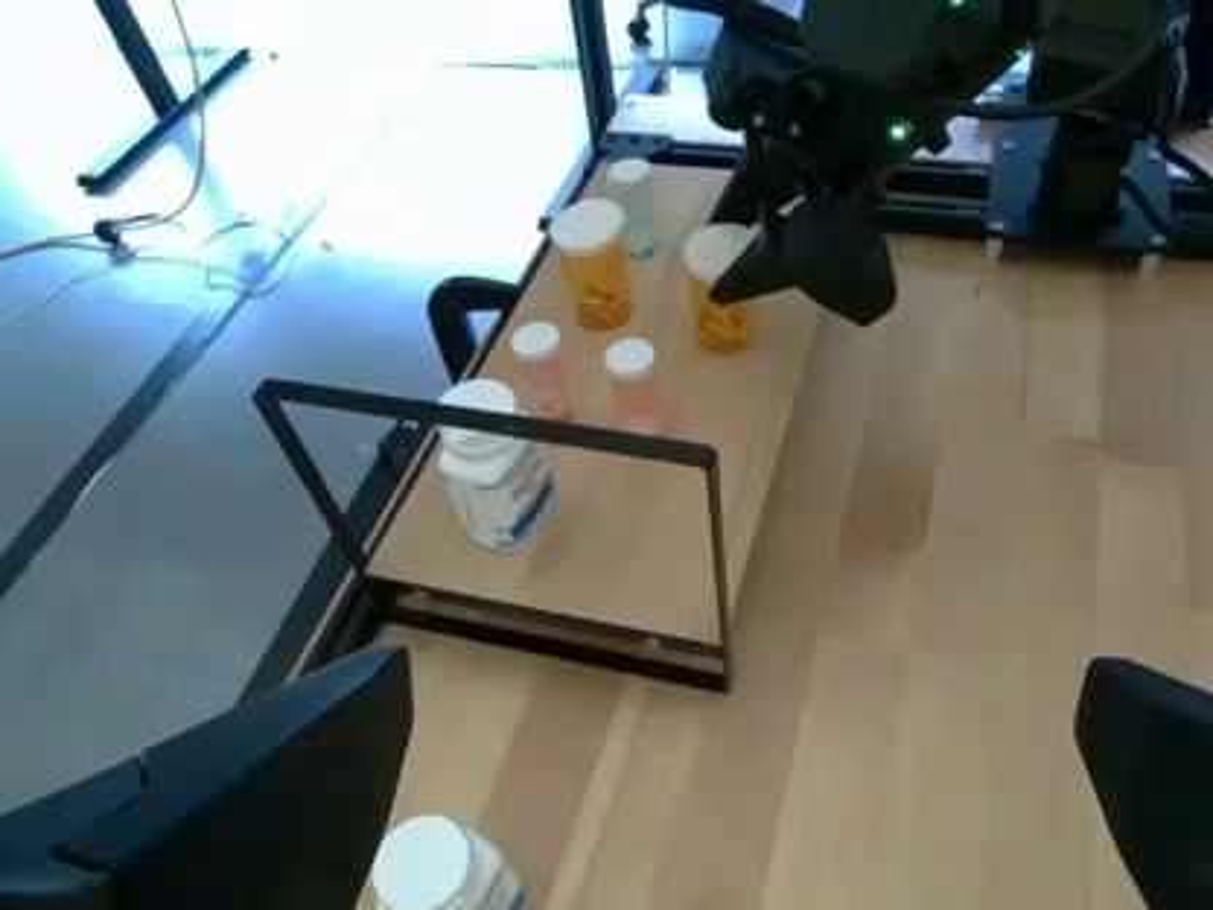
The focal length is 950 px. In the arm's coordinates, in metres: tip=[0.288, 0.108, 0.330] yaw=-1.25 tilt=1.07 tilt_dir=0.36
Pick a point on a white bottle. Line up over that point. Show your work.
White bottle: at (450, 891)
Going straight down, the gripper lands: below the picture
Error right in the picture ≈ -0.114 m
Error up in the picture ≈ 0.076 m
Picture right, in the arm's axes = (cos(yaw), sin(yaw)) = (cos(-1.25), sin(-1.25)) = (0.315, -0.949)
Picture up, in the arm's axes = (-sin(yaw), cos(yaw)) = (0.949, 0.315)
Move = error right · picture right + error up · picture up = -0.114 · (0.315, -0.949) + 0.076 · (0.949, 0.315) = (0.036, 0.132) m
New position = tip + move = (0.288, 0.108) + (0.036, 0.132) = (0.324, 0.240) m
Length of the move = √(0.036² + 0.132²) = 0.137 m
Lined up before the move (within 0.02 m)? 0.137 ≥ 0.02, so no
